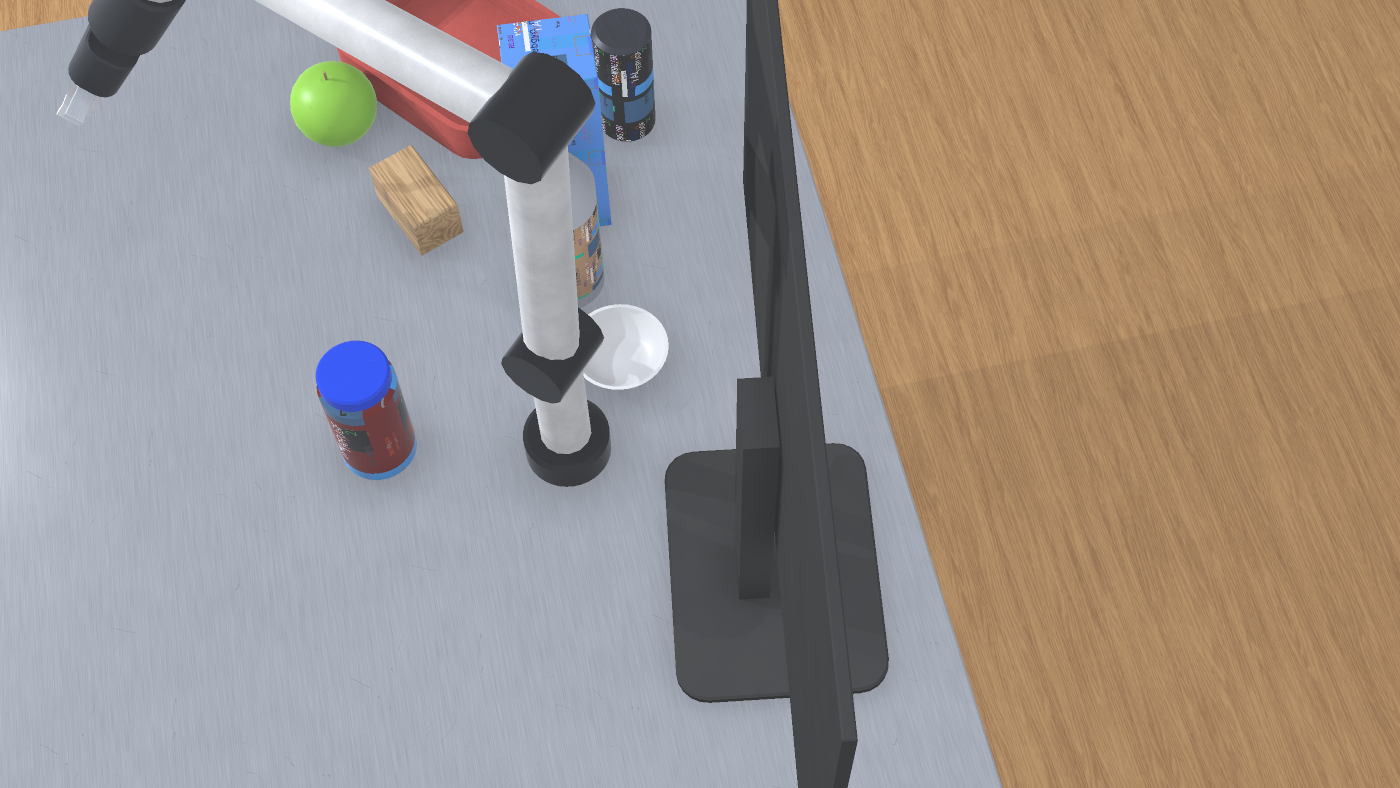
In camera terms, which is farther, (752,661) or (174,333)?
(174,333)

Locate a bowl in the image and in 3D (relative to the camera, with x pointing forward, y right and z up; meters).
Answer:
[626,348], at (1.587, -0.064, 0.040)

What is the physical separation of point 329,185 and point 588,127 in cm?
29.6

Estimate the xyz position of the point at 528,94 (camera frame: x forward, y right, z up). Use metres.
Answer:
(1.102, -0.104, 0.182)

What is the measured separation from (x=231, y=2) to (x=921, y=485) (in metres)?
1.11

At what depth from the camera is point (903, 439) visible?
8.069 feet

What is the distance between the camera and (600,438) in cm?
151.0

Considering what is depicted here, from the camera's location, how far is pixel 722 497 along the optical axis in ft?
4.96

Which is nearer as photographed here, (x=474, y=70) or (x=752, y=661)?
(x=474, y=70)

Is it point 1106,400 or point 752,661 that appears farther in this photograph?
point 1106,400

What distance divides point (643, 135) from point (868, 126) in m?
1.07

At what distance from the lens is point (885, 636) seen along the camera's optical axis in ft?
4.76

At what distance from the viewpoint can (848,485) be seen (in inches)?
59.66

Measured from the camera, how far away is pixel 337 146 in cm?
168.0

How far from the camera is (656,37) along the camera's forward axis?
175.8 cm

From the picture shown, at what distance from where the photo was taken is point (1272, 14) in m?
2.81

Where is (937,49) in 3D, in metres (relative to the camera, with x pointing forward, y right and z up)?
(2.779, 0.364, 0.528)

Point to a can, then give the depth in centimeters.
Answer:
(624,73), 160.6 centimeters

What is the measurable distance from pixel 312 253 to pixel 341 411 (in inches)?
10.45
